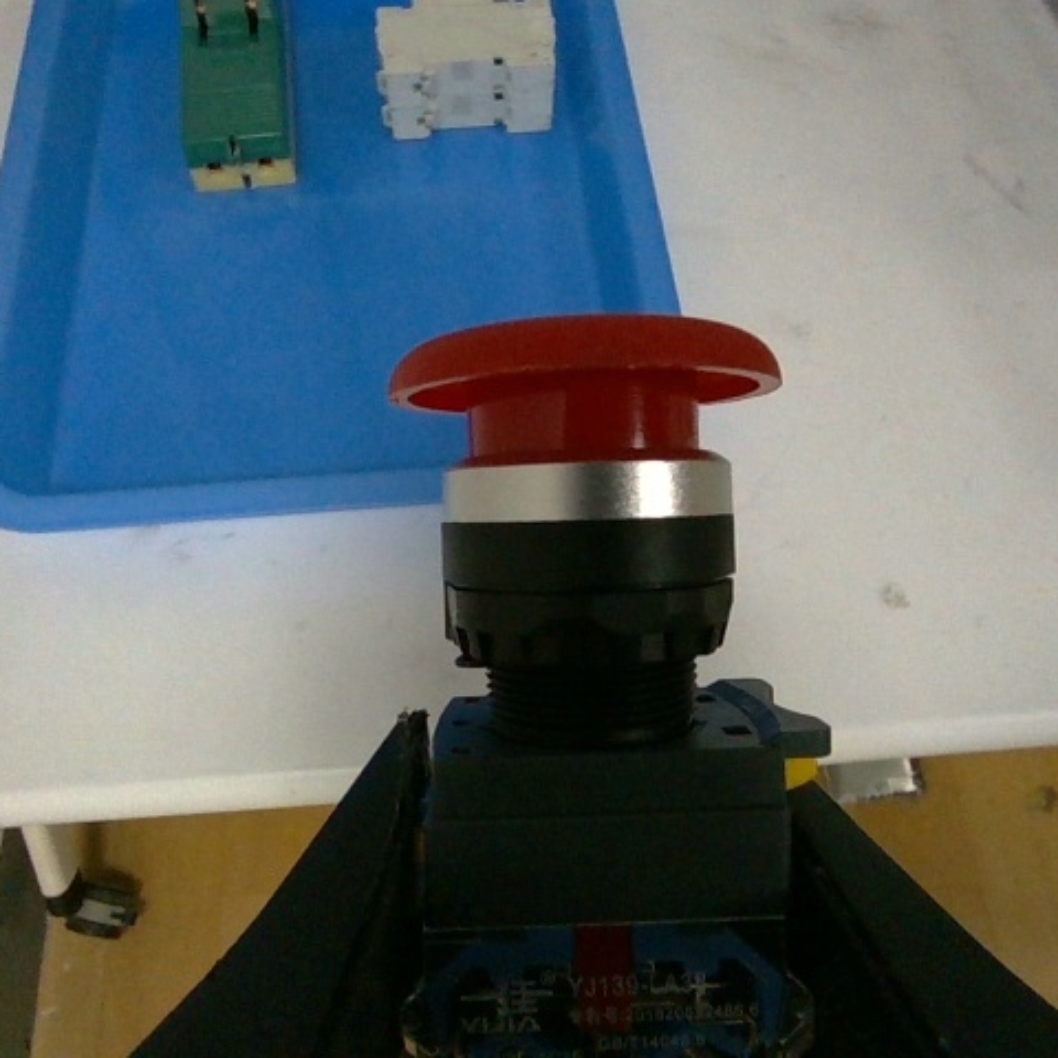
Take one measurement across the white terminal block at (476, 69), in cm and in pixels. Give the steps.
Physical size ≈ 7.5 cm
Edges: (380, 69), (554, 69)
Size in the image = 554 - 380 = 174 px
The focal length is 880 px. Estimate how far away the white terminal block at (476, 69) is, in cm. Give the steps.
Distance = focal length · physical size / size in the image = 880 · 7.5 / 174 = 37.9 cm
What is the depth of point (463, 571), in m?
0.084
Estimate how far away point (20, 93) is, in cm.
36.8
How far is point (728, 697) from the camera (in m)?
0.095
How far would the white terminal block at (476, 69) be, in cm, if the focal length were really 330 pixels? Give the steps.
Distance = focal length · physical size / size in the image = 330 · 7.5 / 174 = 14.2 cm
